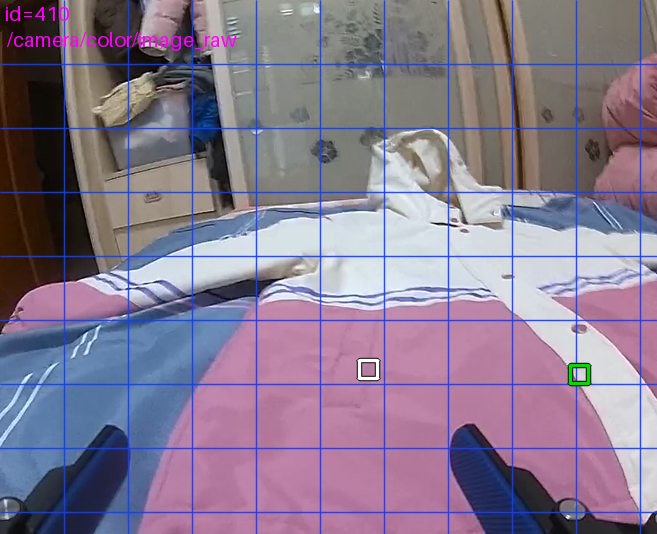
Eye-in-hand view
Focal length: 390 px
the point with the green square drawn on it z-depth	22.3 centimetres
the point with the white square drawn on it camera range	24.2 centimetres
